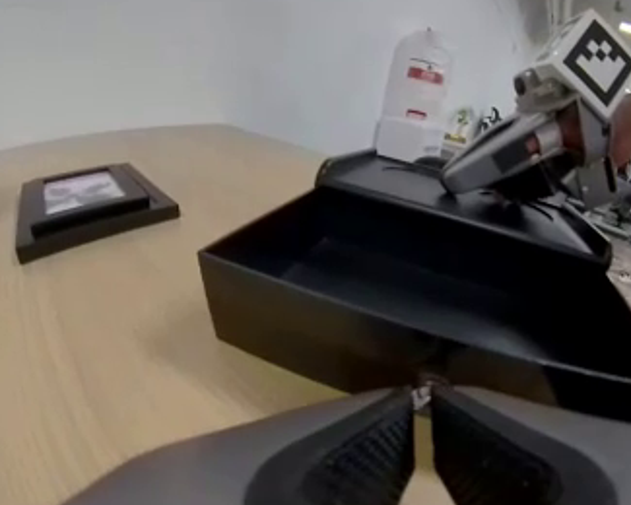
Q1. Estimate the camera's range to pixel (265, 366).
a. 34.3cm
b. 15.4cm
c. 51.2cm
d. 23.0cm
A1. b

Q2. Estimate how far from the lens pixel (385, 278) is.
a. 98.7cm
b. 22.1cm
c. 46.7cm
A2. b

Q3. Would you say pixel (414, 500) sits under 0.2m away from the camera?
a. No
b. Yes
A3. b

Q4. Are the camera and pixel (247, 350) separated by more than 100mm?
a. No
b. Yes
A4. b

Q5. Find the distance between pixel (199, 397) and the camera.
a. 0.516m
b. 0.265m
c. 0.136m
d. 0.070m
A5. c

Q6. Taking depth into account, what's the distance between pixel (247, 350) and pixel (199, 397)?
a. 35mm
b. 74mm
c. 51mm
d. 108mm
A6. a

